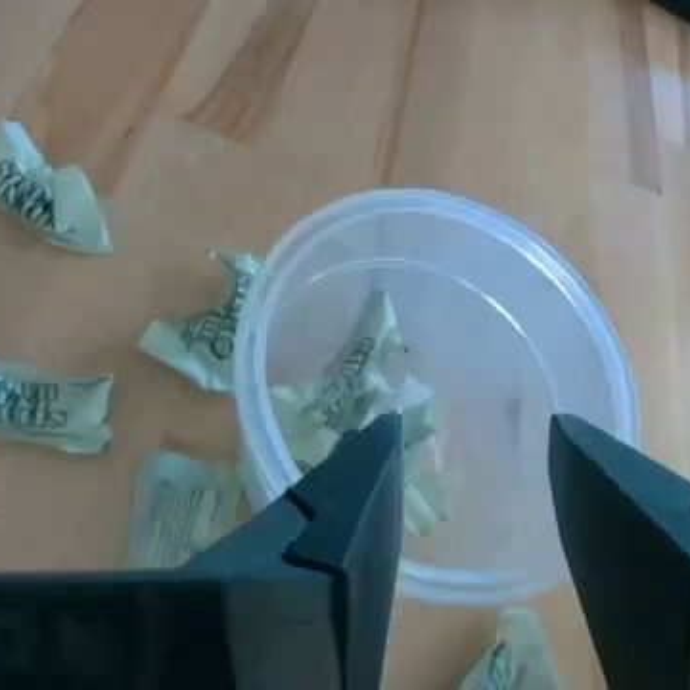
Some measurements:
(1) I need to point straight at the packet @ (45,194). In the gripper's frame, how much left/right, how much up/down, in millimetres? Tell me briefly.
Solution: Shift 140 mm left and 29 mm up.
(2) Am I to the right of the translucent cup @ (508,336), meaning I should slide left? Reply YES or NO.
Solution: NO
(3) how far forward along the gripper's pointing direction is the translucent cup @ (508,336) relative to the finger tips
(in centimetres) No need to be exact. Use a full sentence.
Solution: Counting only the direction the gripper points, the translucent cup @ (508,336) is ahead of the jaw tips by 9 cm.
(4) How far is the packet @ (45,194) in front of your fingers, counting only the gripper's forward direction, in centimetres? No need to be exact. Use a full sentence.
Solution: Along the tool axis, the packet @ (45,194) sits beyond the tool tip by 12 cm.
